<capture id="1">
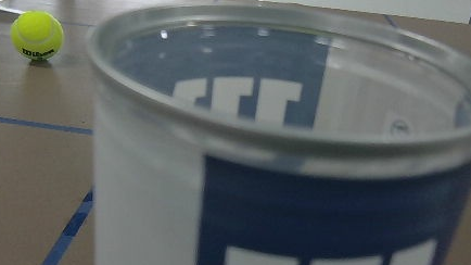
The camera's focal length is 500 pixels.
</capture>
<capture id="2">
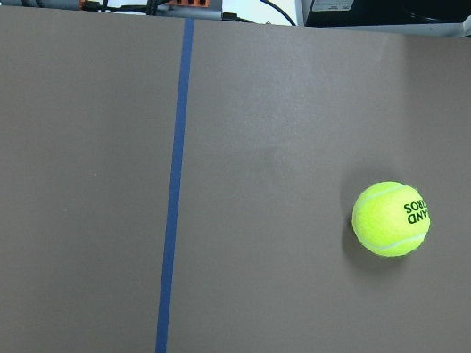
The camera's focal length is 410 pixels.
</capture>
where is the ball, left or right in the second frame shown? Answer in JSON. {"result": "right"}
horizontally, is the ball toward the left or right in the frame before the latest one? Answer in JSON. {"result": "left"}
